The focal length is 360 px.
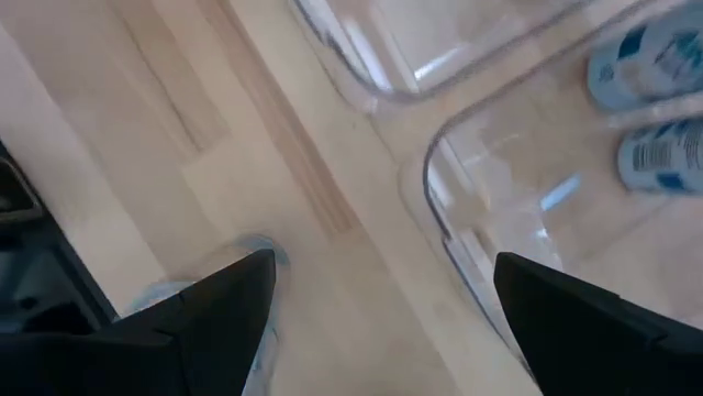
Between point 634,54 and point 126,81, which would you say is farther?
point 126,81

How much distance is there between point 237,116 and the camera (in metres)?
0.256

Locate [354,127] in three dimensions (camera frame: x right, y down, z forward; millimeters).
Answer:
(0, -53, 264)

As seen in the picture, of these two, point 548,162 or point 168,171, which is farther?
point 548,162

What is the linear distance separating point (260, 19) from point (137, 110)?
0.109m

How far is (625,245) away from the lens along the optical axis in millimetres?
287

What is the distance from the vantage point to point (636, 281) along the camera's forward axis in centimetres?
29.0

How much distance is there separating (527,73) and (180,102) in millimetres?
261

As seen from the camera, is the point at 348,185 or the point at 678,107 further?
the point at 678,107

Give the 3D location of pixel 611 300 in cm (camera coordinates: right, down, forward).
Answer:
(5.3, 2.1, 7.3)

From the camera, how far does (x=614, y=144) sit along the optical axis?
0.283m

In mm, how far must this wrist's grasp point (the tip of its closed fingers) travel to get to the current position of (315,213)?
160

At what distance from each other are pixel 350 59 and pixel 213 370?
23.6cm

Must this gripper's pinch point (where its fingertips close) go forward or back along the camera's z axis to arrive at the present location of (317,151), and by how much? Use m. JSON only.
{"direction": "forward", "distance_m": 0.153}

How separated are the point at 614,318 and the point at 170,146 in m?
0.266

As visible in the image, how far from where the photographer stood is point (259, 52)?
0.840 feet

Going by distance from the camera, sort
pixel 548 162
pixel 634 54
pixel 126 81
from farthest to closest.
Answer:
pixel 548 162, pixel 126 81, pixel 634 54

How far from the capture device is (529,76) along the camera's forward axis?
0.899 ft

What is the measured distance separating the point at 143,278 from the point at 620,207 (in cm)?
37.3

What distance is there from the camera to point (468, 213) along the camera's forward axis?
0.275 meters

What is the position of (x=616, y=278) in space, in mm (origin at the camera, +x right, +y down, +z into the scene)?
(215, 65, 288)

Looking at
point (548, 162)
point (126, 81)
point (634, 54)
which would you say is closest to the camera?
point (634, 54)

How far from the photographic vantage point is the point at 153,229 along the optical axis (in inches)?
10.02

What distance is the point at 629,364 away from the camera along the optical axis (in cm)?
6.1

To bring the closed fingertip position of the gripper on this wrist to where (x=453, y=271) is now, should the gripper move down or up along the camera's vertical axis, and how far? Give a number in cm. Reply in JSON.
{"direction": "down", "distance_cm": 3.7}

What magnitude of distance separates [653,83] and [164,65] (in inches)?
12.82

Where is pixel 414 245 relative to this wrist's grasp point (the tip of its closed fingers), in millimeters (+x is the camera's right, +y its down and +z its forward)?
(36, 17, 163)
